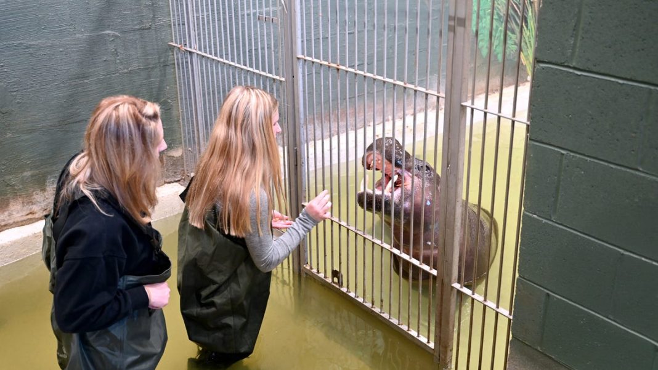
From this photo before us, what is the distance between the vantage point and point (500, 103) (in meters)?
2.61

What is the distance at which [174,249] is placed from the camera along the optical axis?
462cm

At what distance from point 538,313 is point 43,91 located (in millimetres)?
3518

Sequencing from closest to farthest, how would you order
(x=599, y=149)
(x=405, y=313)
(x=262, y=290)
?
1. (x=599, y=149)
2. (x=262, y=290)
3. (x=405, y=313)

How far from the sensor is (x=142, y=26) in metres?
4.72

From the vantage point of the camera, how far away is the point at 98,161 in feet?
7.44

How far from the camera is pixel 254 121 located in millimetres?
2867

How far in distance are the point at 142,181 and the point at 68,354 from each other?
82 cm

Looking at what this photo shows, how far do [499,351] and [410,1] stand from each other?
10.5 feet

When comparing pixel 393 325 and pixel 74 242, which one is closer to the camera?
pixel 74 242

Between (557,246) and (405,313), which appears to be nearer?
(557,246)

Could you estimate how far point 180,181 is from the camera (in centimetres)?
532

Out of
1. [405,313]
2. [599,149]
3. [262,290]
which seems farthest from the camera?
[405,313]

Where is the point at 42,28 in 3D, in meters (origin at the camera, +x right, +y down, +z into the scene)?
(-1.82, -1.00, 4.34)

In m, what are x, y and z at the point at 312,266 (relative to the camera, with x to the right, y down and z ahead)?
(-0.11, 0.51, 4.25)

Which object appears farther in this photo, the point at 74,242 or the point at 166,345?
the point at 166,345

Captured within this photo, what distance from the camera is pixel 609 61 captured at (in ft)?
6.11

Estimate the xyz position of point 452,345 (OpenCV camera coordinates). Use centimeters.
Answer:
(61, 79, 334)

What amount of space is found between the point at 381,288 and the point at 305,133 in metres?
1.03

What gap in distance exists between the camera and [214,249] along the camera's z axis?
2.99m

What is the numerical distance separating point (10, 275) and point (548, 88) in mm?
3604

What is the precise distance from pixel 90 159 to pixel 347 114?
1.42m

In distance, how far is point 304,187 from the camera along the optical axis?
13.1 ft
